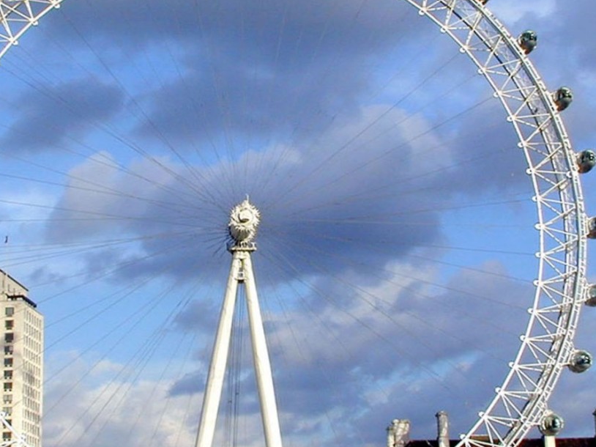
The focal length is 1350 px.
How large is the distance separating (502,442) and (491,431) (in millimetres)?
775

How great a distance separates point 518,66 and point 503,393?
687 inches

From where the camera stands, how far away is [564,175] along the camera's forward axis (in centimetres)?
7259

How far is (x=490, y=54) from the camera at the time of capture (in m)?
72.9

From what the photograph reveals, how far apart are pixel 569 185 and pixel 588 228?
263 cm

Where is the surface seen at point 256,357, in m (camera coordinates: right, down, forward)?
(-2.14, 6.93, 70.01)

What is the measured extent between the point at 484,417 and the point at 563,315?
676 cm

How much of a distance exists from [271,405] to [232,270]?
304 inches

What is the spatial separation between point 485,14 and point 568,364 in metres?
19.1

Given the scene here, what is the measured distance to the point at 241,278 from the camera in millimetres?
72154

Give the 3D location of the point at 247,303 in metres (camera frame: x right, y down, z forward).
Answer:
(-2.65, 4.20, 71.34)

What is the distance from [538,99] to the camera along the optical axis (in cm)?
7315

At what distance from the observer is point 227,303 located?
233 feet

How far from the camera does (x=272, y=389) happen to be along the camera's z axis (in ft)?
229

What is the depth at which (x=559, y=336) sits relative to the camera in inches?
2771

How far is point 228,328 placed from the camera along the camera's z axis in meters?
70.2

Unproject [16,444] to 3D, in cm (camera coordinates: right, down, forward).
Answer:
(-1503, 1179, 7152)

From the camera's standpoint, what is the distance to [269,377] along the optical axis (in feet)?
229
